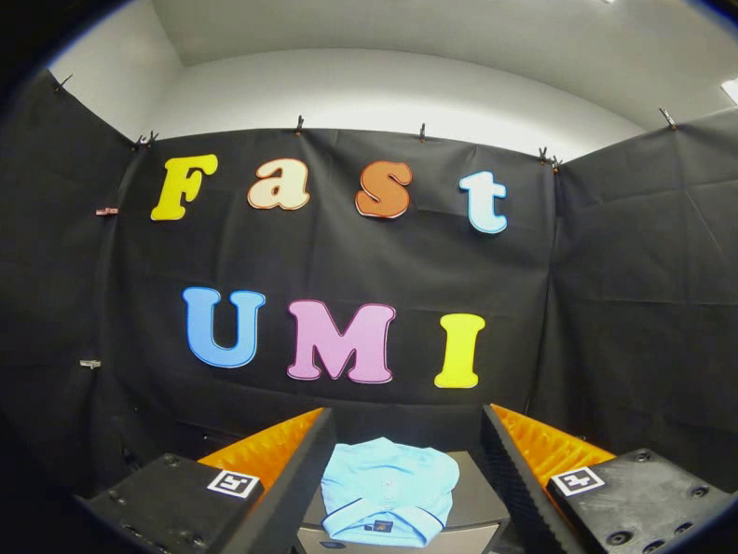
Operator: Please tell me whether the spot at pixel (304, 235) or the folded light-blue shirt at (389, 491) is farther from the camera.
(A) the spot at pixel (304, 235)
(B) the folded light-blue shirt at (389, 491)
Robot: A
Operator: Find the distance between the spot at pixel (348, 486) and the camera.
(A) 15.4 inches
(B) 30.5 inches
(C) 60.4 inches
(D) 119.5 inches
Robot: A
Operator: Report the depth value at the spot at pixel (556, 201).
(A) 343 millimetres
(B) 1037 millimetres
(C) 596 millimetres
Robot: B
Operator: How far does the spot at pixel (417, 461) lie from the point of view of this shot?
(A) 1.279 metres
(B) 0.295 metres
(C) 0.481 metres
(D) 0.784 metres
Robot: C
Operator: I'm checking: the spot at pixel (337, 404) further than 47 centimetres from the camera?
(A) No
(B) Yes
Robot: B
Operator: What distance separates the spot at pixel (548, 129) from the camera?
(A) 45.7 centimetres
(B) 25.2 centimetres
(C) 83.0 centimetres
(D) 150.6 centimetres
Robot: D
